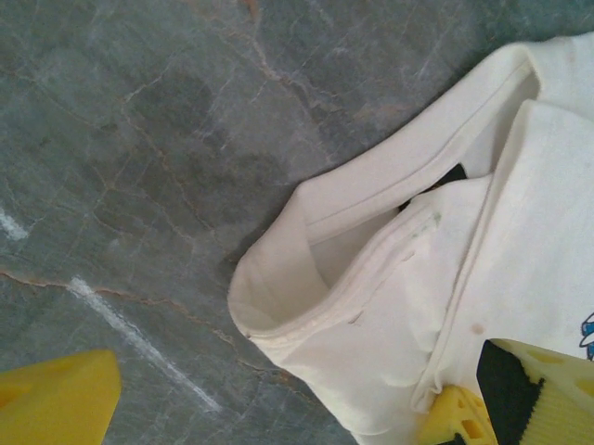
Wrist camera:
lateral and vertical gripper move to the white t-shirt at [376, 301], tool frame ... 1.6 inches right; 1.7 inches down.
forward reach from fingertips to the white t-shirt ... 3.1 inches.
